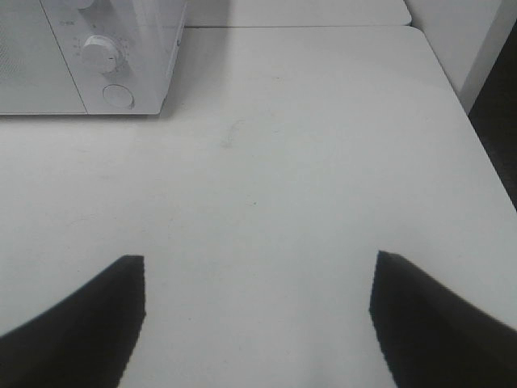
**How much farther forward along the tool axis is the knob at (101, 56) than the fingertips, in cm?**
35.5cm.

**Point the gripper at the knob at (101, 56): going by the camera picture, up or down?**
Up.

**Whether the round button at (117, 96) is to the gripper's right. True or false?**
False.

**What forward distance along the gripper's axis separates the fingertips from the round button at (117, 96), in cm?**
39.9cm.

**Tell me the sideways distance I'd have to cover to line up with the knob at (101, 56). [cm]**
16.1cm to the left.

